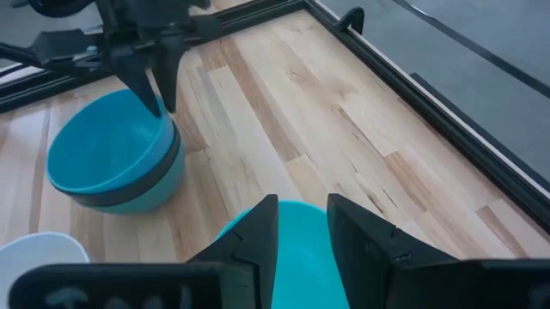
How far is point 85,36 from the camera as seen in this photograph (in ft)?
0.792

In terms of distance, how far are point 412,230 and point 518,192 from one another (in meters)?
0.139

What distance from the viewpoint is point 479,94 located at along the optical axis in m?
1.618

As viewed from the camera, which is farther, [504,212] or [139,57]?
[504,212]

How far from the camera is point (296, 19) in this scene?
63.1 cm

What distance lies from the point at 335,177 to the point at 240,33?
420mm

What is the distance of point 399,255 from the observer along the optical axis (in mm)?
61

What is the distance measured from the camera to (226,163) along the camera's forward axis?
0.420 meters

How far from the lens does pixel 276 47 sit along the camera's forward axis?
1.892 feet

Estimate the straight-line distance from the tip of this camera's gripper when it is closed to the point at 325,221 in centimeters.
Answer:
18.3

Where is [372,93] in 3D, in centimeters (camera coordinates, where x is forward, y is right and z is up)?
(47.2, 16.4, 10.6)

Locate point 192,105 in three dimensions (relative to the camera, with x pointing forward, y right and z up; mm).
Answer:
(504, -150, 91)

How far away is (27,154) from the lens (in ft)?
1.563

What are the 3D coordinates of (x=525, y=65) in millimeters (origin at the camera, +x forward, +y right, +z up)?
(1706, 1544, 557)

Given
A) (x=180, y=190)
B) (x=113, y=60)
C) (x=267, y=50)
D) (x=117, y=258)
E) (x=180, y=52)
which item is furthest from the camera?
(x=267, y=50)

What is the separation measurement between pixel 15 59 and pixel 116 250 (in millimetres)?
413

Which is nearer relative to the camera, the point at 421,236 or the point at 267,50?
the point at 421,236

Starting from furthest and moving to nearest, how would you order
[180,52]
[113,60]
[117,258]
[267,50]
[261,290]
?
[267,50]
[117,258]
[180,52]
[113,60]
[261,290]

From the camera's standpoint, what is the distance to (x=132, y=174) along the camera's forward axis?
28.9 cm

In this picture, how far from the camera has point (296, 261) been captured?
0.307 m

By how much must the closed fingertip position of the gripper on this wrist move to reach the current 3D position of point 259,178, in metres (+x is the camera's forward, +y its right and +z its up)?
(0.290, -0.033, -0.014)

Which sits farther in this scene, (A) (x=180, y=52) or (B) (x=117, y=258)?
(B) (x=117, y=258)

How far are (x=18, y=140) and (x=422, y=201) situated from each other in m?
0.674

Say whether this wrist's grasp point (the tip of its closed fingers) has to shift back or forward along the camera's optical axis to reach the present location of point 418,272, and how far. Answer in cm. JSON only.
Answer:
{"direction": "back", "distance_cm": 5.7}

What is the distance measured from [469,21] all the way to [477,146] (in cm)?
223.3

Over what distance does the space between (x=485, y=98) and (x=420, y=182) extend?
1.641 meters

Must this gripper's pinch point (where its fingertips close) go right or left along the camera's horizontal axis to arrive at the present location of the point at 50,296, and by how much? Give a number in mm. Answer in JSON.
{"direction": "left", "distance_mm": 40}
